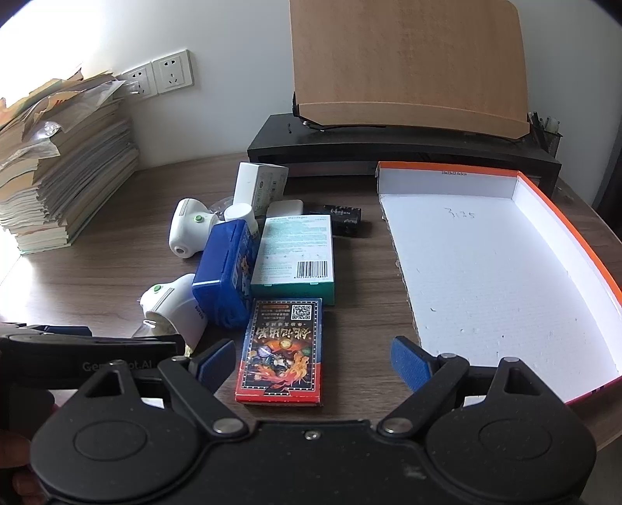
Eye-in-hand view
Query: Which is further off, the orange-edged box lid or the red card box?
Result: orange-edged box lid
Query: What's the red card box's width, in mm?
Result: 57
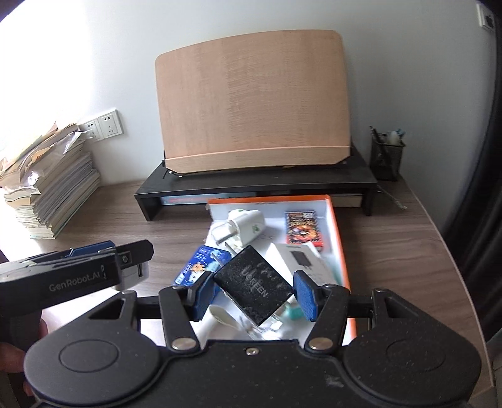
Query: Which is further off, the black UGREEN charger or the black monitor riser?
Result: black monitor riser
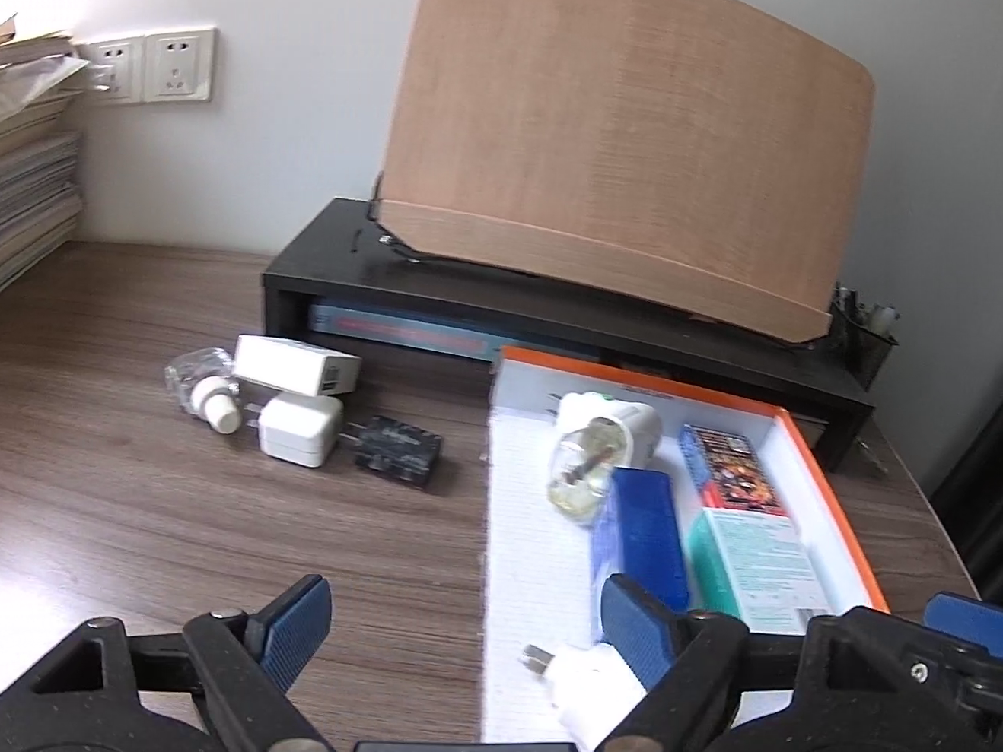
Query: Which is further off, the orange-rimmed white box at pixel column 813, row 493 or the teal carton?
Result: orange-rimmed white box
